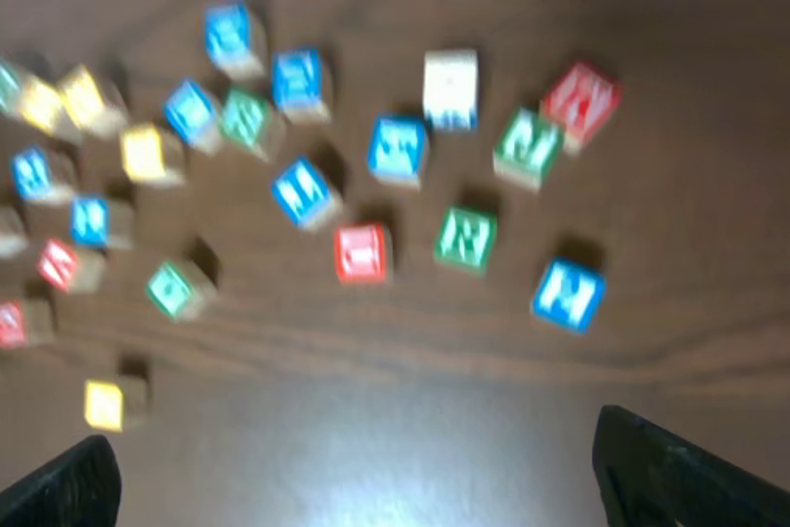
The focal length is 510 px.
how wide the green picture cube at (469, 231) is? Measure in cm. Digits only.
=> 3.1
